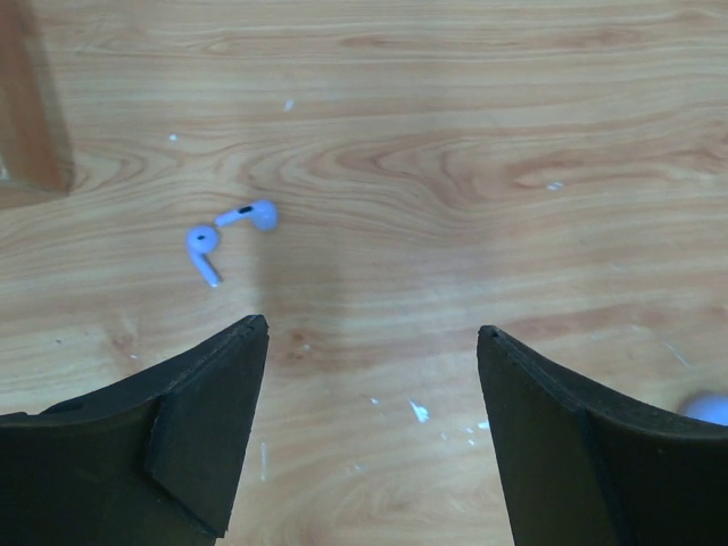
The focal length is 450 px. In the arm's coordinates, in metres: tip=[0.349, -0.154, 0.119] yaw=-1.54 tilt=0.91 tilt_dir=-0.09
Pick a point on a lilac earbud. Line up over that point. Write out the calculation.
Lilac earbud: at (262, 213)
Spot straight below the gripper: (343, 315)
Error right in the image ≈ -0.045 m
Error up in the image ≈ 0.054 m
Image right, in the arm's axes = (cos(yaw), sin(yaw)) = (cos(-1.54), sin(-1.54)) = (0.031, -1.000)
Image up, in the arm's axes = (-sin(yaw), cos(yaw)) = (1.000, 0.031)
Move = error right × image right + error up × image up = -0.045 × (0.031, -1.000) + 0.054 × (1.000, 0.031) = (0.053, 0.047) m
Goal = tip + move = (0.349, -0.154) + (0.053, 0.047) = (0.402, -0.107) m
Length of the move = √(0.053² + 0.047²) = 0.071 m
Already lined up (within 0.02 m)? 0.071 ≥ 0.02, so no
